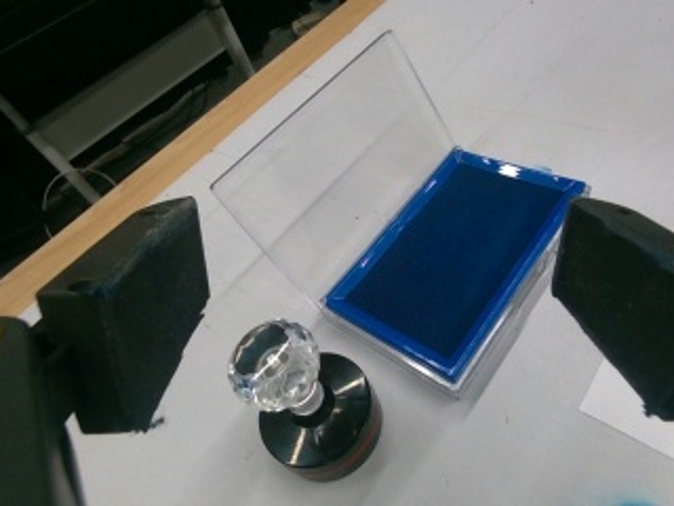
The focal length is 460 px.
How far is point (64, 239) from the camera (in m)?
0.423
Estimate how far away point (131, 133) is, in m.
1.898
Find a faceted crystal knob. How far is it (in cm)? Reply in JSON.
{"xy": [274, 363], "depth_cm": 16.2}
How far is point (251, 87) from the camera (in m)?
0.503
